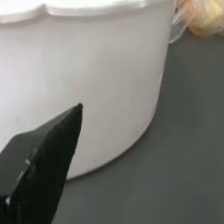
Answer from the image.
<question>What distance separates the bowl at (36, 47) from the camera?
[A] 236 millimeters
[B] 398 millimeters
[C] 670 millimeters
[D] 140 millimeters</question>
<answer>[D]</answer>
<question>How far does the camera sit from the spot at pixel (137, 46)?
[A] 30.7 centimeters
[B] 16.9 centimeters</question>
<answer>[B]</answer>
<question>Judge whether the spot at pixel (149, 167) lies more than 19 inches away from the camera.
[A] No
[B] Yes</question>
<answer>[A]</answer>
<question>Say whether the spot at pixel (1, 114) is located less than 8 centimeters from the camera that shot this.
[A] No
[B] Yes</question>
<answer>[A]</answer>
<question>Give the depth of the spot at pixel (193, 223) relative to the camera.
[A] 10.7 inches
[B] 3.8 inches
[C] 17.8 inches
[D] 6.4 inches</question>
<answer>[D]</answer>
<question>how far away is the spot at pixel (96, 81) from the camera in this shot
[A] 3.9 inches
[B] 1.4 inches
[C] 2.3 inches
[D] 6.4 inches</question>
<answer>[D]</answer>
